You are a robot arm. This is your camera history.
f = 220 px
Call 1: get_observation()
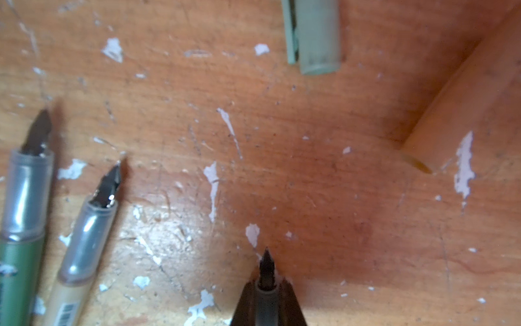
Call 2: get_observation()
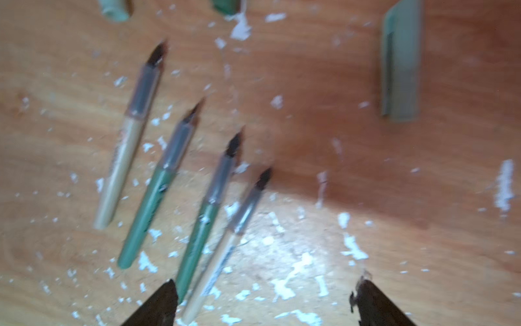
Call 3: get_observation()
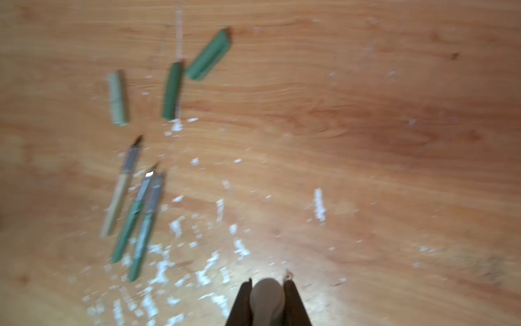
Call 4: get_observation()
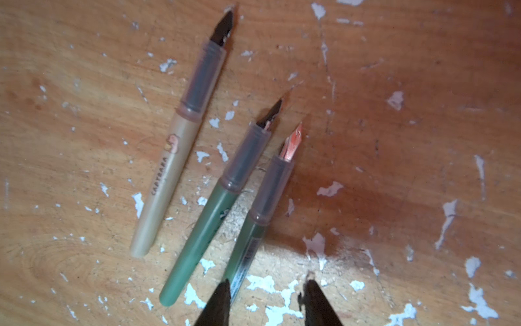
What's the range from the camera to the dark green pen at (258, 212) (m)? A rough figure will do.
0.10

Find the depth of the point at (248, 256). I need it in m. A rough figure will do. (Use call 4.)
0.11

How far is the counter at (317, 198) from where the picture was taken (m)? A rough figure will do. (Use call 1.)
0.09

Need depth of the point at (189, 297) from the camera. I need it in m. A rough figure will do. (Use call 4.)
0.13

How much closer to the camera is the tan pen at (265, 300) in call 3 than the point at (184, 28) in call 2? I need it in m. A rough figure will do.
0.06

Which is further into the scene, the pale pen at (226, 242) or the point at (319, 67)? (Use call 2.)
pale pen at (226, 242)

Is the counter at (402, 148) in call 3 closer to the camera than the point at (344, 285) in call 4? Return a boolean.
False

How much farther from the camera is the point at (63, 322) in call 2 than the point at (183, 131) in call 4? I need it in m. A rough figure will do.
0.08

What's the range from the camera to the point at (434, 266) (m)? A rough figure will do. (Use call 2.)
0.13

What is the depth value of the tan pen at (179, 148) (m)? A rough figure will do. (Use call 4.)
0.11

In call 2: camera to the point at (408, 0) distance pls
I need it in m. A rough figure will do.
0.11

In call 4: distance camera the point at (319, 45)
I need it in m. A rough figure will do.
0.09

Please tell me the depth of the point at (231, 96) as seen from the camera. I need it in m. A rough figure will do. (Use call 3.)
0.23

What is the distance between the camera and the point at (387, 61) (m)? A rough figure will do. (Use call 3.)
0.19

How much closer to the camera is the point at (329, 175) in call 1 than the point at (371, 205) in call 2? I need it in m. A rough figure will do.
0.05

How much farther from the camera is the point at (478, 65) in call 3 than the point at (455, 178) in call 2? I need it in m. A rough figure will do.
0.05

